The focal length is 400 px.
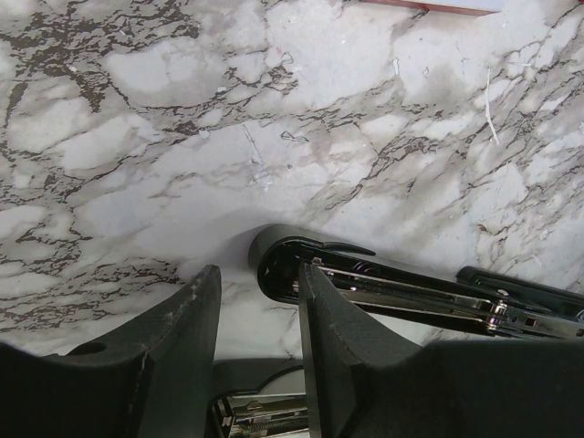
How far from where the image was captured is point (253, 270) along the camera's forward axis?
0.570 feet

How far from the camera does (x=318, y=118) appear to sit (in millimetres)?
166

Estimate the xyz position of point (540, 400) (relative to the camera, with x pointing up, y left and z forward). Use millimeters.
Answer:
(-15, -20, 32)

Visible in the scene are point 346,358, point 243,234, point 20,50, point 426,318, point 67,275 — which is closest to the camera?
point 346,358

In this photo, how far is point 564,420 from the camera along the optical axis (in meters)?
0.03

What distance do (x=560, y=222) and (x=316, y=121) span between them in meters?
0.19

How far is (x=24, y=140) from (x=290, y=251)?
0.10 m

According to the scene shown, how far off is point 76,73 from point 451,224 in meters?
0.19

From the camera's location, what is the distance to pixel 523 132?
221mm

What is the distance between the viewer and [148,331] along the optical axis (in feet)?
0.27

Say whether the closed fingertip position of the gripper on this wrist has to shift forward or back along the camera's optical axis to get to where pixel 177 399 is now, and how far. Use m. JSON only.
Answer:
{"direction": "back", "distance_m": 0.074}

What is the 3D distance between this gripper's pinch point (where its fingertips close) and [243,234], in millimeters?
25

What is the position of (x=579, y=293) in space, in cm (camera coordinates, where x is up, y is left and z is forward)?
(-5.5, -21.4, 29.6)

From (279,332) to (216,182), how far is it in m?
0.08

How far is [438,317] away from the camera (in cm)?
19.7

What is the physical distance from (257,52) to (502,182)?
0.16m

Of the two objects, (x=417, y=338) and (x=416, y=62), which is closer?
(x=416, y=62)

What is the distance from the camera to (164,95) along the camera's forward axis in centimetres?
13.9

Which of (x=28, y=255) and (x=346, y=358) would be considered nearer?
(x=346, y=358)

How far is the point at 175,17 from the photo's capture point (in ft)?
0.44

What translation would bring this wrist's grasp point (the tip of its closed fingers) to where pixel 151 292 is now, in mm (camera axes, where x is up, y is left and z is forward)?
(-9, 45, 9)

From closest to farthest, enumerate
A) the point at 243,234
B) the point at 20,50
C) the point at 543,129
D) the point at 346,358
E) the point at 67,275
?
1. the point at 346,358
2. the point at 20,50
3. the point at 67,275
4. the point at 243,234
5. the point at 543,129

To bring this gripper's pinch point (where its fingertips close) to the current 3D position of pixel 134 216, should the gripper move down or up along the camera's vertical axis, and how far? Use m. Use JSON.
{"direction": "up", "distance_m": 0.021}

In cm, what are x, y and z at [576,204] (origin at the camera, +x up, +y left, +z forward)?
(0.9, -18.5, 26.1)

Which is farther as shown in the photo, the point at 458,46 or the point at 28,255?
the point at 458,46

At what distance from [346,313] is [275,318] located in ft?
0.32

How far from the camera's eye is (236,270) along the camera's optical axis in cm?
17.1
